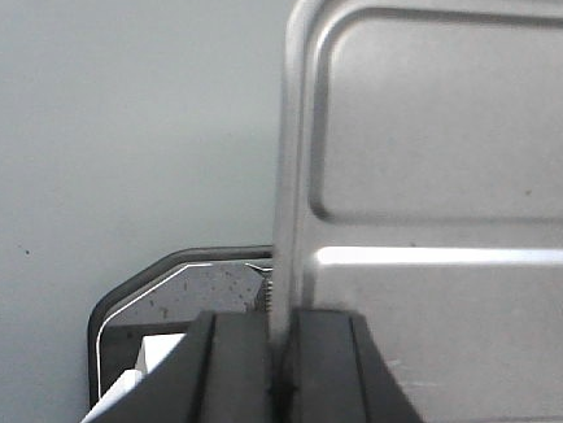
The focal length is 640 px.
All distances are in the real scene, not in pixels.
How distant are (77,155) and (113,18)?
0.639 feet

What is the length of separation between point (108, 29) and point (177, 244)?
30.2cm

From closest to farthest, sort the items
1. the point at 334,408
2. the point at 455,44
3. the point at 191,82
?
1. the point at 334,408
2. the point at 455,44
3. the point at 191,82

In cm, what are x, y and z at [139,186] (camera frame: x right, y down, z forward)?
(-19.4, -3.5, 87.1)

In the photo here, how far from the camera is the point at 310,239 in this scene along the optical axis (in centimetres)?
13.2

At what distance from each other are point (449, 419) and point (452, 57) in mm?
82

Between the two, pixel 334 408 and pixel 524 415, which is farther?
pixel 524 415

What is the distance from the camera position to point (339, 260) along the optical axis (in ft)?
0.44

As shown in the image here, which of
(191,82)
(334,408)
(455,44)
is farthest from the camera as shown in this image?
(191,82)

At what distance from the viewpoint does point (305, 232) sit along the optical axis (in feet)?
0.43

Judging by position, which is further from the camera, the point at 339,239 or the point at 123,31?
the point at 123,31

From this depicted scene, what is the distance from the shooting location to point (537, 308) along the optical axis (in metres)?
0.14

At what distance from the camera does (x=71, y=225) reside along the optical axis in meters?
0.89

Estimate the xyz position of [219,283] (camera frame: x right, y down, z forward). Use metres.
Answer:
(-0.080, 0.093, 0.827)

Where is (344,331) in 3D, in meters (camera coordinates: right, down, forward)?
(0.011, 0.021, 0.113)

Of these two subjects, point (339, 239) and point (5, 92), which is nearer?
point (339, 239)

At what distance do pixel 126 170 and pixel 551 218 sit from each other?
29.86 inches

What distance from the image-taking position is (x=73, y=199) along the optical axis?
860 mm

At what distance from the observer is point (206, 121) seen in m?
0.88

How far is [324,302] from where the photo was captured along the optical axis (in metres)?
0.14

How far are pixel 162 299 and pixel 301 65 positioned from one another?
0.73 m

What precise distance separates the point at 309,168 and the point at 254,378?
0.04m

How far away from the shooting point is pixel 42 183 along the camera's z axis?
33.57 inches
